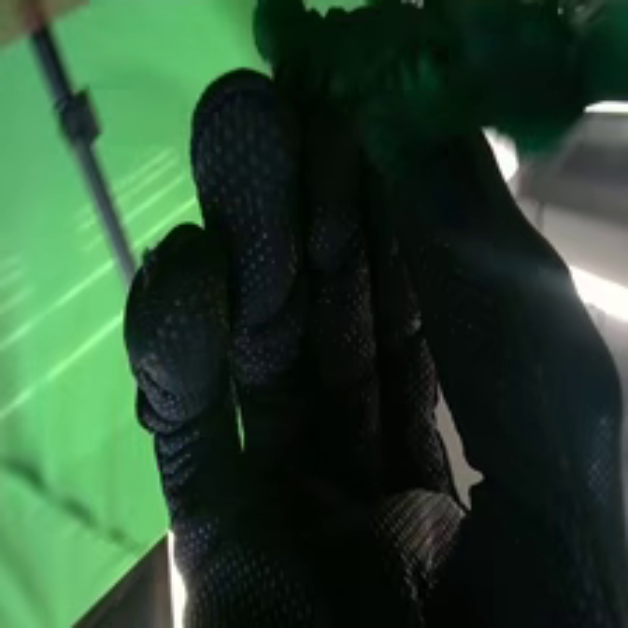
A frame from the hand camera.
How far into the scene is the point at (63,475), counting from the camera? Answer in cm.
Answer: 115
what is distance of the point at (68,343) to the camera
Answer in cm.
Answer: 108
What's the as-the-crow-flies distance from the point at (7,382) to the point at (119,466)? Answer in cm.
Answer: 38
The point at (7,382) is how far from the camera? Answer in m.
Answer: 1.02
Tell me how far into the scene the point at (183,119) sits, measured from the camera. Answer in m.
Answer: 1.17
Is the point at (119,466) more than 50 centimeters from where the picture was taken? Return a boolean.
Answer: true
